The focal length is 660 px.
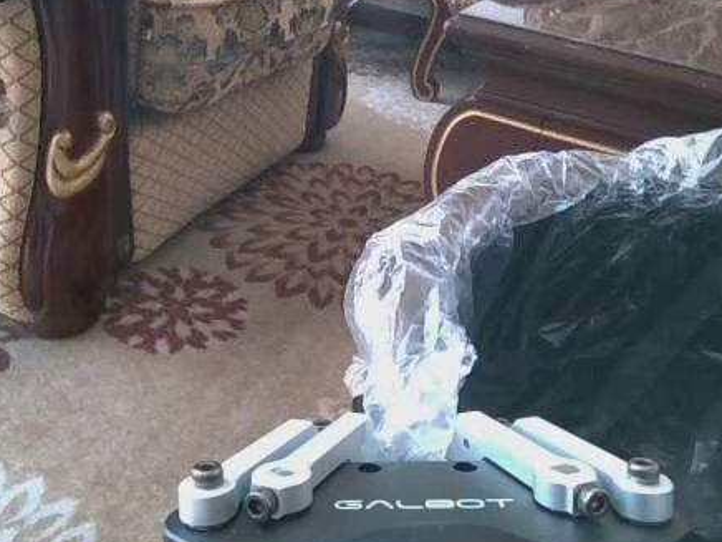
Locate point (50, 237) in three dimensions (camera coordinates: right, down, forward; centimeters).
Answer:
(-37.1, -3.9, 78.1)

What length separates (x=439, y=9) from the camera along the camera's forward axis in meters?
1.841

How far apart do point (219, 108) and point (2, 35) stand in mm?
419

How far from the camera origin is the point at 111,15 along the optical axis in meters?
0.743

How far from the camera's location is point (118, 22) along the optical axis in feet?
2.501

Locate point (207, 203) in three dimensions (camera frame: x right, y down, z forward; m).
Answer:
(-0.268, -0.119, 1.144)

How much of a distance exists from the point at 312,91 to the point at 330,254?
16.69 inches

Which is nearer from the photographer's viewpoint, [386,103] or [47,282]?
[47,282]

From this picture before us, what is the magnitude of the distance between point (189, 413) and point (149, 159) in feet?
1.199

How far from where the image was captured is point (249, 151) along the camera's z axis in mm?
1229

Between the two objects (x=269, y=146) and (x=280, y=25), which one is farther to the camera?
(x=269, y=146)

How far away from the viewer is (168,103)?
88.0cm

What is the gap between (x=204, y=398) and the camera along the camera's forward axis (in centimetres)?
85.4

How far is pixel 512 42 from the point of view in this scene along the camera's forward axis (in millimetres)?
641

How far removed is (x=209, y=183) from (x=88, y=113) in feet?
1.221

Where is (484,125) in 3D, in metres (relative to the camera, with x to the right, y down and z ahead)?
(0.137, -0.161, 0.719)

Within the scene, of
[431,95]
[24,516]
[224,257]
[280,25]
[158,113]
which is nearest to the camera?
[24,516]

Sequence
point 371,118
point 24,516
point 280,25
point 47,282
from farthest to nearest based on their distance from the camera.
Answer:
point 371,118
point 280,25
point 47,282
point 24,516

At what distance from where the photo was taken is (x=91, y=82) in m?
0.746

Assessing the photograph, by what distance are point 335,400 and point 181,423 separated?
0.201 metres

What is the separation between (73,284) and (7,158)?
189 millimetres

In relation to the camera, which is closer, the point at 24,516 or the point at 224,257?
the point at 24,516

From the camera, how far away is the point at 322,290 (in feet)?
3.586
